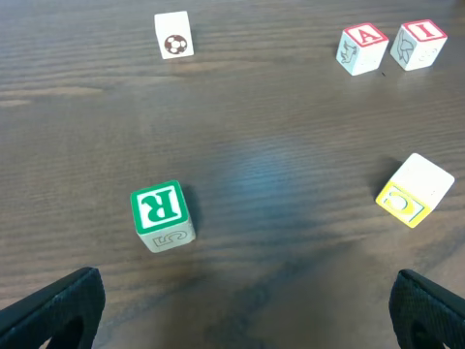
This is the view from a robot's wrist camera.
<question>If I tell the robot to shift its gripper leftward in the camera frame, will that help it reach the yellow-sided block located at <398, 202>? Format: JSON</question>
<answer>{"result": "no"}</answer>
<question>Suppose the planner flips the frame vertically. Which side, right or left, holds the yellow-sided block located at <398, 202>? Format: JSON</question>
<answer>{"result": "right"}</answer>
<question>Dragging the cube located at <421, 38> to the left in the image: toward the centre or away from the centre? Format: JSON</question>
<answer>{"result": "toward the centre"}</answer>
